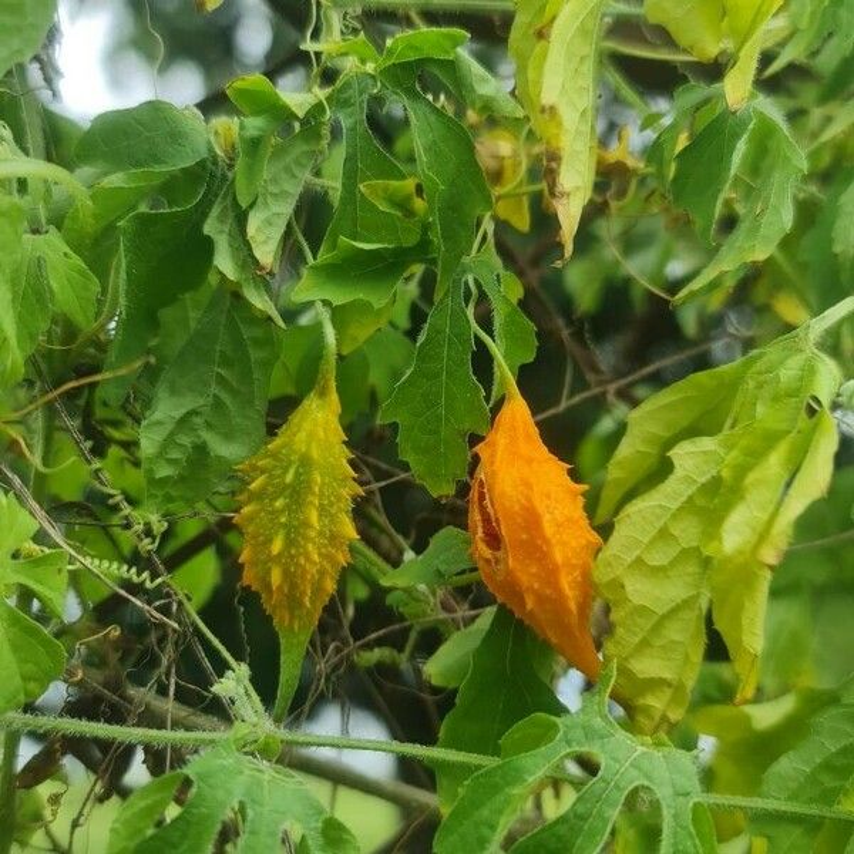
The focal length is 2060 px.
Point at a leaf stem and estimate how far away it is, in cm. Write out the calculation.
Pixel: (493, 352)
Endpoints: (468, 278), (515, 394)
Size in the image = sqrt((515 - 468)**2 + (394 - 278)**2) = 125 px
Actual size ~ 2.7 cm
Distance from the camera = focal length * actual size / size in the image = 2060 * 2.7 / 125 = 44.5 cm
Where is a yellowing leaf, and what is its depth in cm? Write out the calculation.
Pixel: (710, 513)
Endpoints: (629, 709), (851, 299)
Size in the image = sqrt((851 - 629)**2 + (709 - 299)**2) = 466 px
Actual size ~ 9.7 cm
Distance from the camera = focal length * actual size / size in the image = 2060 * 9.7 / 466 = 42.9 cm
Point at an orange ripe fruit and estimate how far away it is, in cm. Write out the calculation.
Pixel: (534, 534)
Endpoints: (508, 392), (588, 676)
Size in the image = sqrt((588 - 508)**2 + (676 - 392)**2) = 295 px
Actual size ~ 6.2 cm
Distance from the camera = focal length * actual size / size in the image = 2060 * 6.2 / 295 = 43.3 cm
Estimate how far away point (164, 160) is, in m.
0.45
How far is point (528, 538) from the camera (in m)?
0.43
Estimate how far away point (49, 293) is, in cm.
42.8
